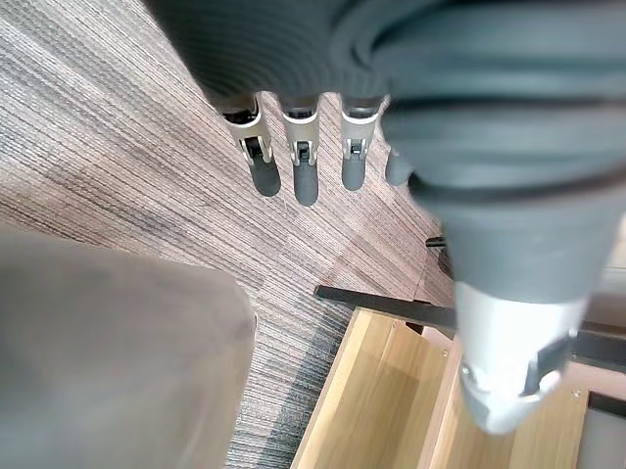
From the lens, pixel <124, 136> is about 14.2 in away.
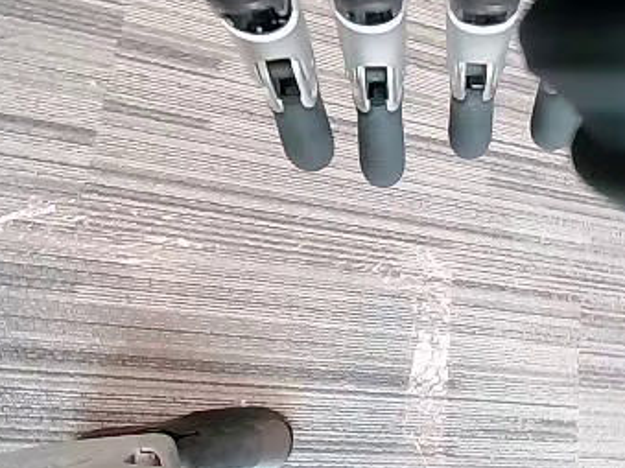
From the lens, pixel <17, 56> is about 22.4 in away.
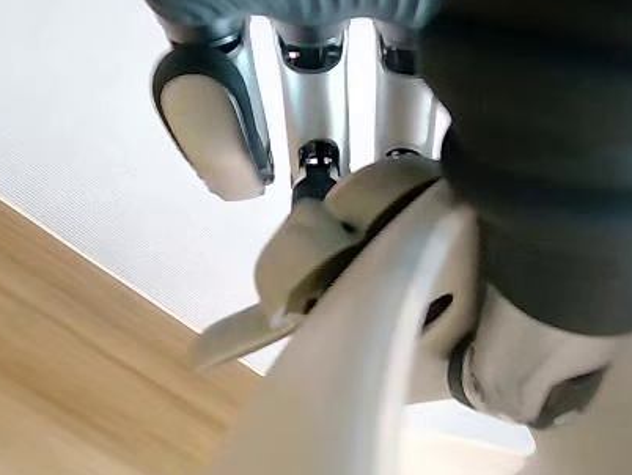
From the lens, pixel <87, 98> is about 5.6 in away.
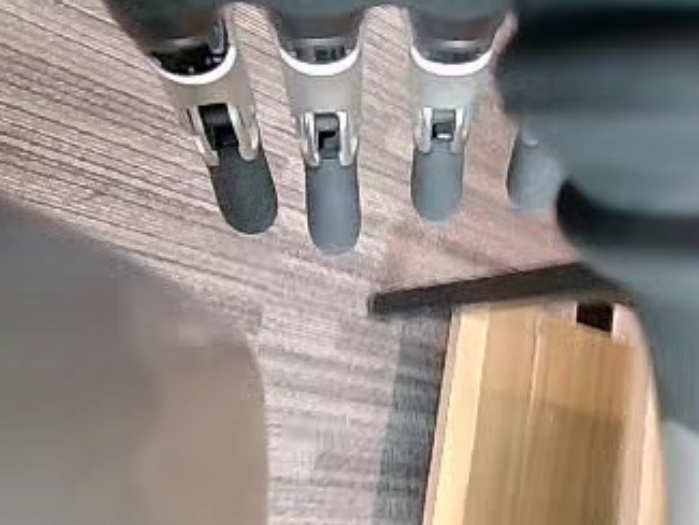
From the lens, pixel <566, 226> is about 2.6 in away.
